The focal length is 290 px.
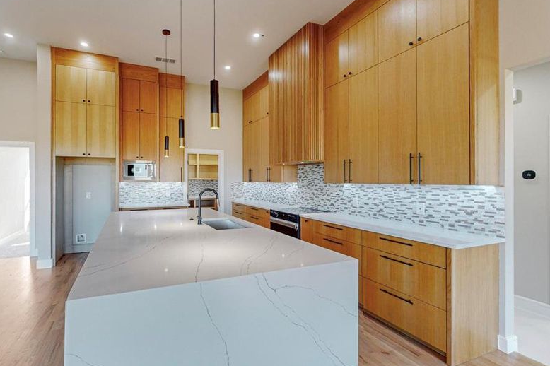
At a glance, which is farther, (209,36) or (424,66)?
(209,36)

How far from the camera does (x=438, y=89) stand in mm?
2511

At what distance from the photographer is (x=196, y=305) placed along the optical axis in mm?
1224

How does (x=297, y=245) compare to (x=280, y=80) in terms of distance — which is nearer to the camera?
(x=297, y=245)

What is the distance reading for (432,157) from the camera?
8.41ft

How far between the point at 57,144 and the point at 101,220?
1617 mm

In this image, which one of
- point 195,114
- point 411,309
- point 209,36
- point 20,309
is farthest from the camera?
point 195,114

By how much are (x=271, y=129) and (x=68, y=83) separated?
11.0 ft

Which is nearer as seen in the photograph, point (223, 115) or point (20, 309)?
point (20, 309)

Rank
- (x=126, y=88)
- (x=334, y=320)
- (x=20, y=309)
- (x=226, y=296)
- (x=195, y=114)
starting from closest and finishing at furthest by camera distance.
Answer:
(x=226, y=296) < (x=334, y=320) < (x=20, y=309) < (x=126, y=88) < (x=195, y=114)

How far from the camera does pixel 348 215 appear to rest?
12.2 feet

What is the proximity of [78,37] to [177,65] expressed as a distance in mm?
1531

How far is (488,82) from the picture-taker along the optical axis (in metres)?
2.33

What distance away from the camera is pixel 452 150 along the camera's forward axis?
95.0 inches

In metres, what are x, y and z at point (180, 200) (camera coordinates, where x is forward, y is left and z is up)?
(5.83, 1.96, -0.35)

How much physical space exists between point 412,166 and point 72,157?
528 cm

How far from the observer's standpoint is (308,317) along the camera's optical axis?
1478mm

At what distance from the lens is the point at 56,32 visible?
380cm

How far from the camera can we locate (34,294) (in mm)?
3318

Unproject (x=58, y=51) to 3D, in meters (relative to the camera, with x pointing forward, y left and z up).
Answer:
(4.28, 3.40, 2.06)

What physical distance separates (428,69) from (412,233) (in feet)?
4.69

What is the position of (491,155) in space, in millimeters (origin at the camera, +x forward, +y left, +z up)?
(2345, -1681, 220)

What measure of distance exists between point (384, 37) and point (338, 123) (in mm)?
1041
